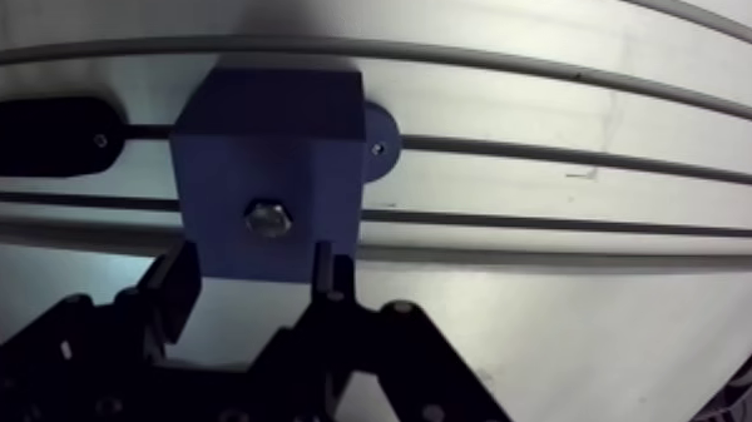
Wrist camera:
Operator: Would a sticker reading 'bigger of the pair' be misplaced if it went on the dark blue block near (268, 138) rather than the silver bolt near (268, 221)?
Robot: No.
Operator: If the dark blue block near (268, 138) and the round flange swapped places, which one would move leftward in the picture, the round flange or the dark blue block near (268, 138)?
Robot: The round flange.
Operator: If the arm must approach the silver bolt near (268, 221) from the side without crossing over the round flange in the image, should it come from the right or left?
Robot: Left.
